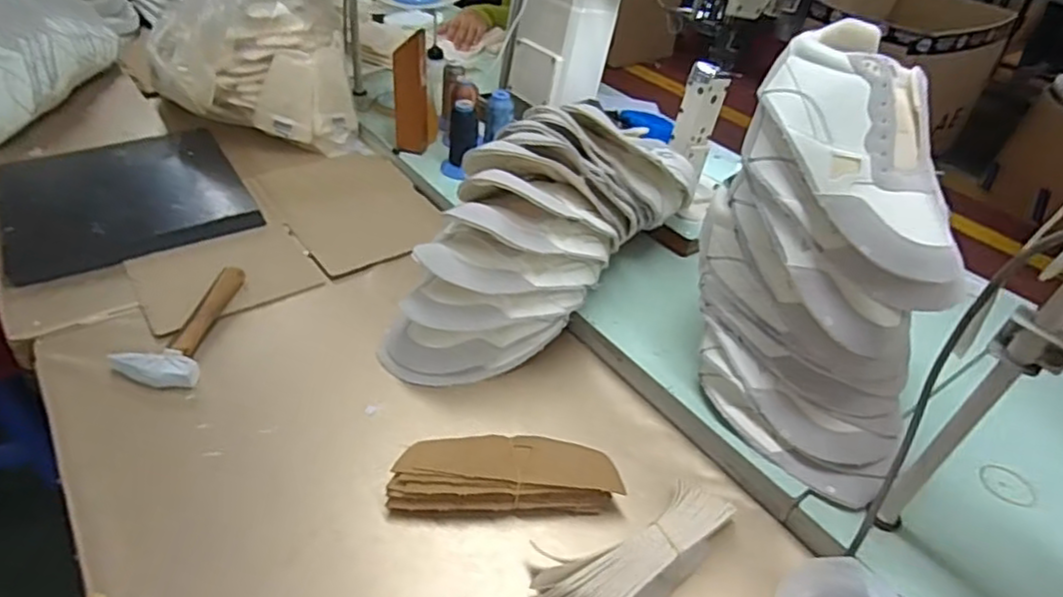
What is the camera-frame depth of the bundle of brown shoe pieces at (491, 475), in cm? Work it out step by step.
Opposite edges: (386, 485), (625, 485)
True size parallel to the image plane ≈ 22.5 cm
Size in pixels = 625 - 386 = 239 px
Focal length ≈ 650 px
Depth = focal length * true size / size in pixels = 650 * 22.5 / 239 = 61.2 cm
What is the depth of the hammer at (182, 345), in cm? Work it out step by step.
Opposite edges: (113, 371), (244, 272)
True size parallel to the image plane ≈ 19.0 cm
Size in pixels = sqrt((244 - 113)^2 + (371 - 272)^2) = 164 px
Depth = focal length * true size / size in pixels = 650 * 19.0 / 164 = 75.3 cm
